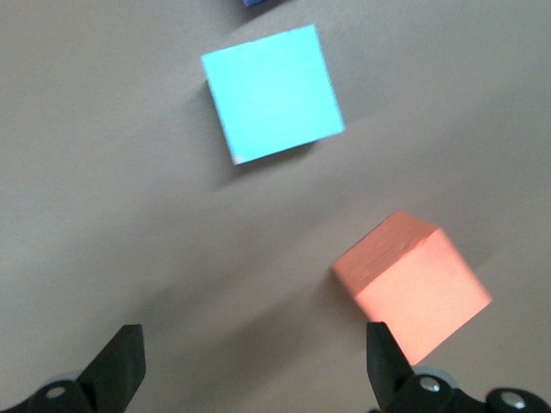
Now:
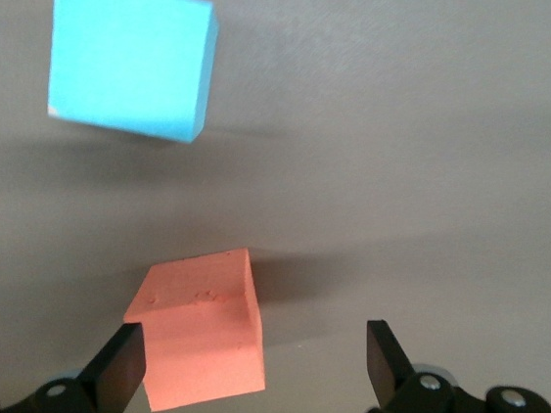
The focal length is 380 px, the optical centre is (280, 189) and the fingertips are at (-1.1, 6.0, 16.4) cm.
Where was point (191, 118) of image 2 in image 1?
[337, 115]
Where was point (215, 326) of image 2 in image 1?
[426, 268]
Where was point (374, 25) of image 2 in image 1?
out of view
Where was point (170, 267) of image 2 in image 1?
[352, 254]
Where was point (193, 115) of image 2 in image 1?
[337, 112]
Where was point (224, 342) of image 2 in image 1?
[439, 278]
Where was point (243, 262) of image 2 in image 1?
[407, 218]
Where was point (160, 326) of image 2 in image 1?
[384, 290]
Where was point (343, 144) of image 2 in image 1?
[428, 89]
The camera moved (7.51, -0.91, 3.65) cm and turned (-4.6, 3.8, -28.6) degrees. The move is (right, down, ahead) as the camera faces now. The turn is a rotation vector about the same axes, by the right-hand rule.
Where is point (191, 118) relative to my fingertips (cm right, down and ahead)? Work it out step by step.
Match in image 1: (337, 115)
Lens distortion: small
Without the rotation = (337, 115) rotated by (4.6, -3.8, 28.6) degrees = (349, 116)
Disparity in x = 349 − 191 = 158 px
Pixels from centre = 349 − 280 = 69 px
Depth = (focal length × move right − pixels from centre × move ahead) ÷ disparity = (380 × 7.51 − 69 × 3.65) ÷ 158 = (2853.8 − 251.85) ÷ 158 = 2601.95 ÷ 158 = 16.5 cm
Right of the camera = (x − centre x) × depth ÷ focal length = (191 − 280) × 16.5 ÷ 380 = -3.9 cm
Down from the camera = (y − centre y) × depth ÷ focal length = (118 − 189) × 16.5 ÷ 380 = -3.1 cm
From the fingertips = (right, down, depth) − fingertips = (-3.9, -3.1, 16.5) − (-1.1, 6.0, 16.4) = (-2.8, -9.1, 0.1) cm
Between the fingers? no
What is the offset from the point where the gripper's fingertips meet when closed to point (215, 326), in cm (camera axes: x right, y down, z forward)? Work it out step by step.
Match in image 1: (426, 268)
Lens distortion: small
Without the rotation = (426, 268) rotated by (4.6, -3.8, 28.6) degrees = (350, 288)
Disparity in x = 350 − 215 = 135 px
Pixels from centre = 350 − 280 = 70 px
Depth = (focal length × move right − pixels from centre × move ahead) ÷ disparity = (380 × 7.51 − 70 × 3.65) ÷ 135 = (2853.8 − 255.5) ÷ 135 = 2598.3 ÷ 135 = 19.2 cm
Right of the camera = (x − centre x) × depth ÷ focal length = (215 − 280) × 19.2 ÷ 380 = -3.3 cm
Down from the camera = (y − centre y) × depth ÷ focal length = (326 − 189) × 19.2 ÷ 380 = 6.9 cm
From the fingertips = (right, down, depth) − fingertips = (-3.3, 6.9, 19.2) − (-1.1, 6.0, 16.4) = (-2.2, 0.9, 2.8) cm
Between the fingers? no
